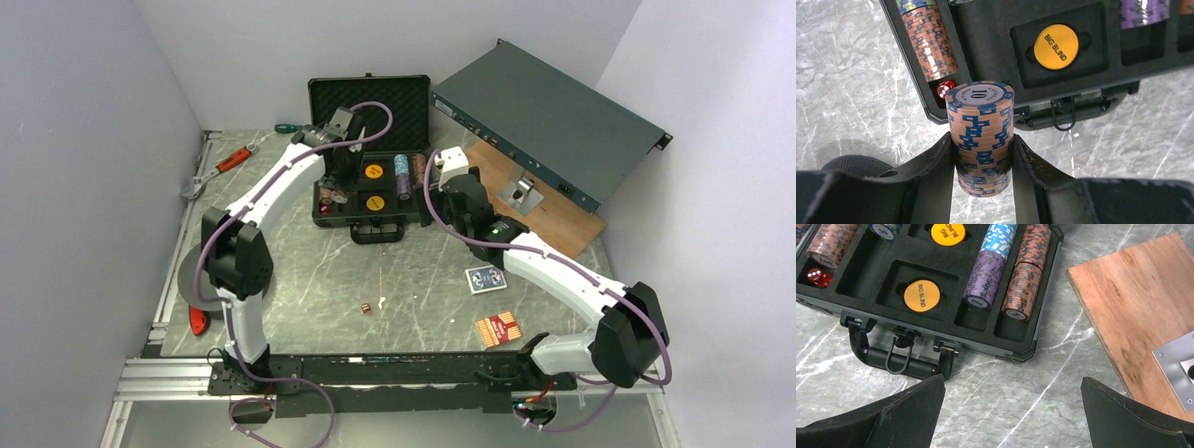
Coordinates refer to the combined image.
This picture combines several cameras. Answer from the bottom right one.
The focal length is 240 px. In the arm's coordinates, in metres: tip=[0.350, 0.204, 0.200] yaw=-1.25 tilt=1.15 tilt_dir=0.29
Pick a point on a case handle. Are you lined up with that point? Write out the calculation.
Case handle: pixel (895, 361)
Where the gripper would land if lowered straight down: (1009, 402)
Offset right in the image ≈ -0.150 m
Offset up in the image ≈ 0.050 m
Image right, in the arm's axes = (cos(yaw), sin(yaw)) = (cos(-1.25), sin(-1.25)) = (0.315, -0.949)
Image up, in the arm's axes = (-sin(yaw), cos(yaw)) = (0.949, 0.315)
Move = offset right * image right + offset up * image up = -0.150 * (0.315, -0.949) + 0.050 * (0.949, 0.315) = (0.000, 0.158) m
New position = tip + move = (0.350, 0.204) + (0.000, 0.158) = (0.350, 0.362) m
Distance to move = sqrt(0.000^2 + 0.158^2) = 0.158 m
Lined up (within 0.02 m)? 0.158 >= 0.02, so no
